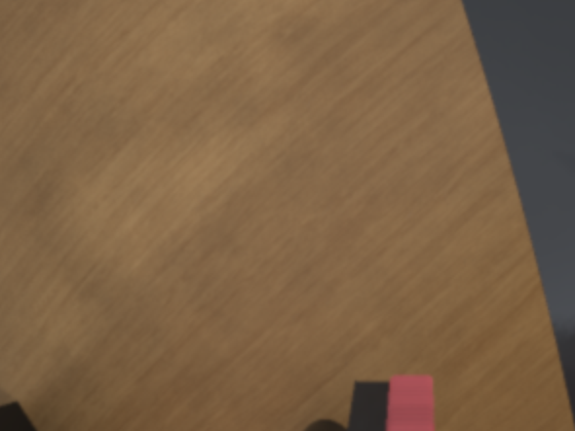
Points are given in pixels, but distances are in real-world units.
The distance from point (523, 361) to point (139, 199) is 28.2 in.
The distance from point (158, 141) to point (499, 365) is 27.7 in.
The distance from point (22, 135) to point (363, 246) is 29.9 in.
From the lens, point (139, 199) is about 38.3 in away.
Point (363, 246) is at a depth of 33.6 in.
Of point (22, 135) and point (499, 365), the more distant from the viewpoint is point (22, 135).
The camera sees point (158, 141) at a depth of 38.3 in.
